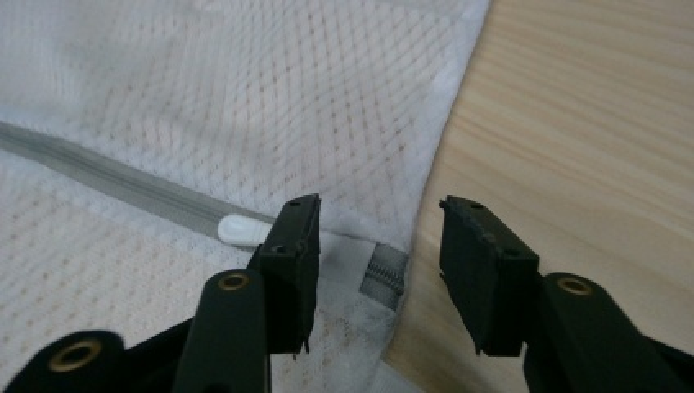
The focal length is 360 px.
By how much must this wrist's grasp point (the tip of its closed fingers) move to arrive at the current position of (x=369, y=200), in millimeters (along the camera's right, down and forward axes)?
(-1, -5, 14)

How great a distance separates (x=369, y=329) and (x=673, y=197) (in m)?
0.109

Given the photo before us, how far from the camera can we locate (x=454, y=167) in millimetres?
129

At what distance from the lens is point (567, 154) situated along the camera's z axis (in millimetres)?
128

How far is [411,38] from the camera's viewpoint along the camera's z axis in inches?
6.42

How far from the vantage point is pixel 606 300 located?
6.2 centimetres

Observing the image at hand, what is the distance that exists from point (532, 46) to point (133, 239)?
0.181 meters

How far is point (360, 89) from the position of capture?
0.152 meters

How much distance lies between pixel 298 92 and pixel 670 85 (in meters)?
0.148

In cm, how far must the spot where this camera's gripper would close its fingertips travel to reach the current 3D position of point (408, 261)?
1.8

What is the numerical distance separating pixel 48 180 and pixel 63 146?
0.017m

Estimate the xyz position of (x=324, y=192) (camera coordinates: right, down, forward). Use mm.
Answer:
(-8, -1, 130)

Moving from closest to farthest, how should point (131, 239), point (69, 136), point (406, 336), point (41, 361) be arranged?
1. point (41, 361)
2. point (406, 336)
3. point (131, 239)
4. point (69, 136)

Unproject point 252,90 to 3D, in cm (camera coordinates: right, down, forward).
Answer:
(-4.1, -4.6, 15.6)

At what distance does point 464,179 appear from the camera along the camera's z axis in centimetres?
12.7

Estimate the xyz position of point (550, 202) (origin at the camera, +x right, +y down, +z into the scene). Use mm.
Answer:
(69, 2, 120)

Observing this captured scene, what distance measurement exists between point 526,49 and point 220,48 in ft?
0.459

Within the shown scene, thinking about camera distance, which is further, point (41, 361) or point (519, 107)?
point (519, 107)

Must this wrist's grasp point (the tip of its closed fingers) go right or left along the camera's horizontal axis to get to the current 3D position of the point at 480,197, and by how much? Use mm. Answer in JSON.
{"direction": "right", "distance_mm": 37}

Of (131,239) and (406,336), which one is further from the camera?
(131,239)

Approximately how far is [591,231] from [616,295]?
2.0cm

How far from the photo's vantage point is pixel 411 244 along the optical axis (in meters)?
0.117

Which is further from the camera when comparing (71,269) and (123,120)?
(123,120)

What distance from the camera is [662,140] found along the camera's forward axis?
127 mm

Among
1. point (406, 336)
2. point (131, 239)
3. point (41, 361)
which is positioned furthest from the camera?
point (131, 239)

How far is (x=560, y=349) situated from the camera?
0.056 m

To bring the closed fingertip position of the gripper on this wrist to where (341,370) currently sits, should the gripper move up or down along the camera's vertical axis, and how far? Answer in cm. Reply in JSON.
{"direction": "down", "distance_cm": 4.5}
